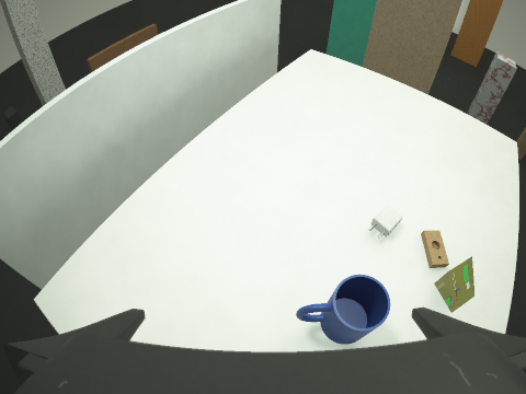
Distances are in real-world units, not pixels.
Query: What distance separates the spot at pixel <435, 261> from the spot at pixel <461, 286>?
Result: 0.059 meters
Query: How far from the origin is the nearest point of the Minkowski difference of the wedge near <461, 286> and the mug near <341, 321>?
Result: 0.124 meters
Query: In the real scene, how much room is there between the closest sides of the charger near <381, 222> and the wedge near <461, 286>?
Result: 0.107 meters
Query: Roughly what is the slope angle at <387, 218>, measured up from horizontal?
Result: 0 degrees
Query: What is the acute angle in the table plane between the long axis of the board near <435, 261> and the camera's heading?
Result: 2 degrees
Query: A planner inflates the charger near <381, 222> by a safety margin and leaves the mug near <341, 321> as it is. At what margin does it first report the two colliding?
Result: 0.106 meters
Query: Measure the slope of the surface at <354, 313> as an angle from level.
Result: 0 degrees
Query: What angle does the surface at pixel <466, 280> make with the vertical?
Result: 51 degrees
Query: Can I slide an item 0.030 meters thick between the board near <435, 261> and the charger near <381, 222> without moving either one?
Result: Yes
